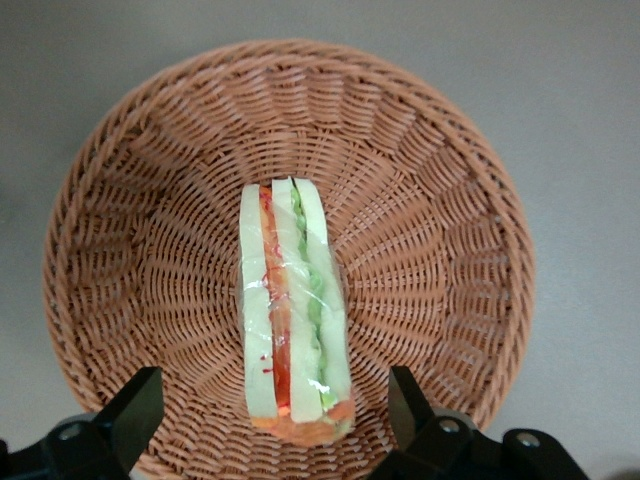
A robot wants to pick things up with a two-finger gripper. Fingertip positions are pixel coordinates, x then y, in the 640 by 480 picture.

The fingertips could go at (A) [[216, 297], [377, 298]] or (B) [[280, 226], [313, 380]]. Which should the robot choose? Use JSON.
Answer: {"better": "A", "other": "finger_hits_object"}

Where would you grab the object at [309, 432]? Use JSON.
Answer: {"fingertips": [[232, 317], [363, 301]]}

